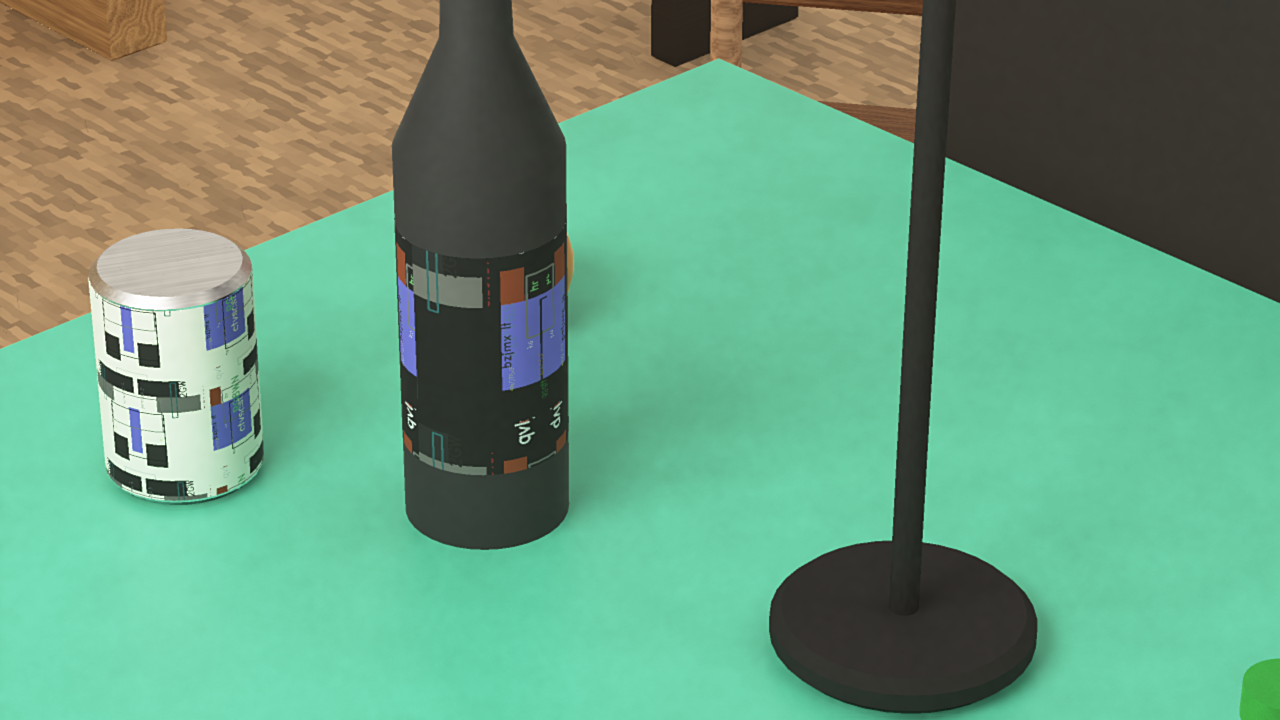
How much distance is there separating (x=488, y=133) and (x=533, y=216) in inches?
1.72

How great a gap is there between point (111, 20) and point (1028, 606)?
285.4 centimetres

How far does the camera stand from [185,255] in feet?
4.936

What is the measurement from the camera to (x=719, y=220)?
1.774m

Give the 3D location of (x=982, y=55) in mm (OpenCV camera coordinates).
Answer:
(215, -192, 2071)

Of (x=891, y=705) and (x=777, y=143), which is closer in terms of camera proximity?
(x=891, y=705)

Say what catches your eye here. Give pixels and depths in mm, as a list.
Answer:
- can (177, 365): 1484 mm

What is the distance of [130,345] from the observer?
4.861ft

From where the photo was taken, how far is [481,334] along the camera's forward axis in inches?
56.59

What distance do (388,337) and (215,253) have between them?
0.174m

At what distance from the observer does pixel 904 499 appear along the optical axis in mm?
1389

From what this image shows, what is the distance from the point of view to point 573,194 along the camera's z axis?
1.800 m

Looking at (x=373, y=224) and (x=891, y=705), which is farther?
(x=373, y=224)

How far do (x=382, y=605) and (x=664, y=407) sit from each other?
21.3 centimetres

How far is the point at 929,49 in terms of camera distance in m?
1.299

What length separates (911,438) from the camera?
4.510 feet

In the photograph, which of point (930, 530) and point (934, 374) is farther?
point (934, 374)

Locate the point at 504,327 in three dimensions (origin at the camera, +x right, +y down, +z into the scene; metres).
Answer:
(-0.059, -0.014, 1.438)
